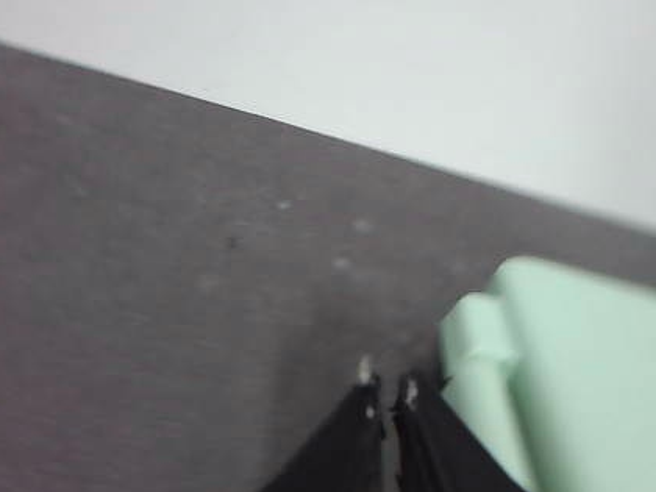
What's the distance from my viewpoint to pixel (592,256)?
63.8 cm.
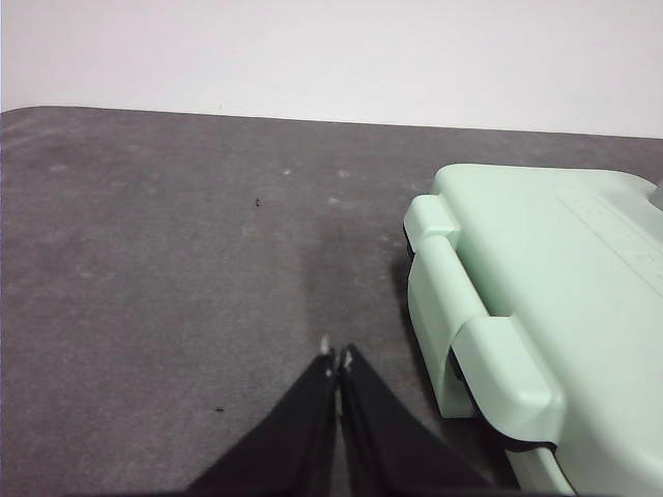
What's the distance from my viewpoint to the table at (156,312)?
30.9 cm.
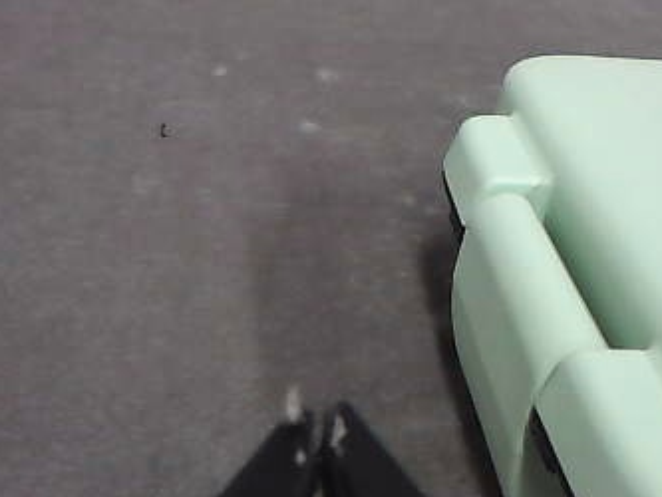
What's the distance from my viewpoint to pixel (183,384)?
30.1 cm.
